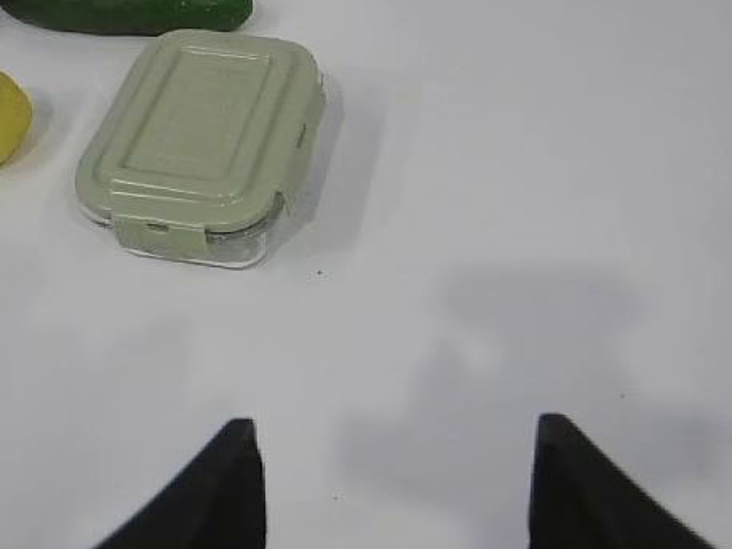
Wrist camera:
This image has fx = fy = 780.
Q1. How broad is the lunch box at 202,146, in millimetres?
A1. Maybe 109 millimetres.

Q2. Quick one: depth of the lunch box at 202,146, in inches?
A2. The depth is 15.7 inches.

